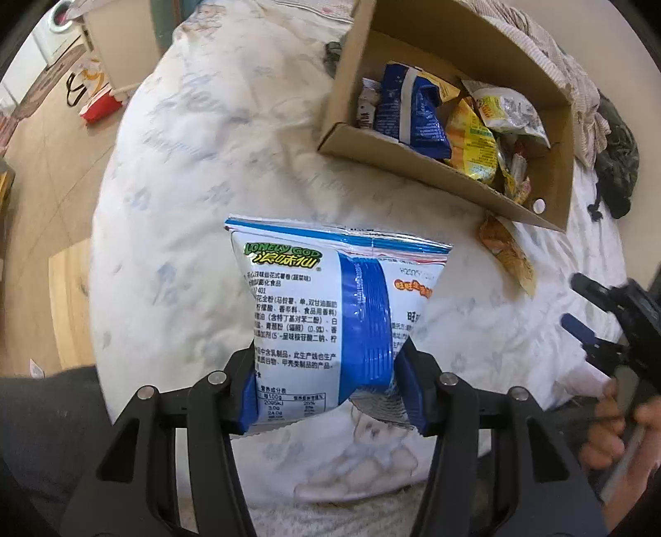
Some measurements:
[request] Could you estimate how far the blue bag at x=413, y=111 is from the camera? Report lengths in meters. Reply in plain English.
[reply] The blue bag at x=413, y=111 lies at roughly 0.180 m from the camera.
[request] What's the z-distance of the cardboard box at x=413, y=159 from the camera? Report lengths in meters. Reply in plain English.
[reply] In this image, the depth of the cardboard box at x=413, y=159 is roughly 0.160 m.
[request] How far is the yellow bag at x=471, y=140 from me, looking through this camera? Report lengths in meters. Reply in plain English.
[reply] The distance between the lens and the yellow bag at x=471, y=140 is 0.204 m.
